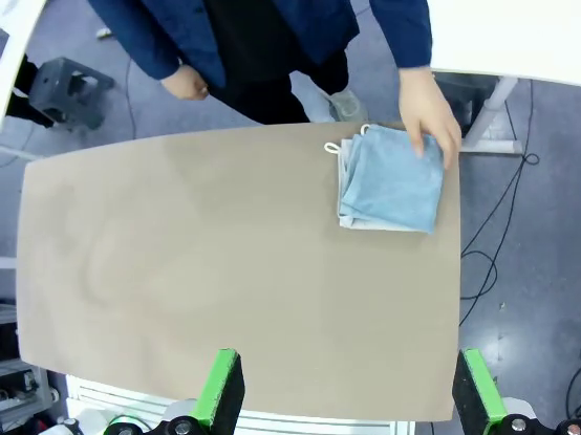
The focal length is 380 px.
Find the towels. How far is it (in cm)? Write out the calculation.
Position in the image: (390, 187)
Edge pixels: (338, 175), (443, 181)
Size in the image = sqrt((443 - 338)^2 + (181 - 175)^2) = 105 px
True size ≈ 20.2 cm
Distance = focal length * true size / size in the image = 380 * 20.2 / 105 = 73.1 cm
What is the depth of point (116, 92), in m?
1.809
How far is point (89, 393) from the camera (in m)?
0.945
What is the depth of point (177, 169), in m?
0.778
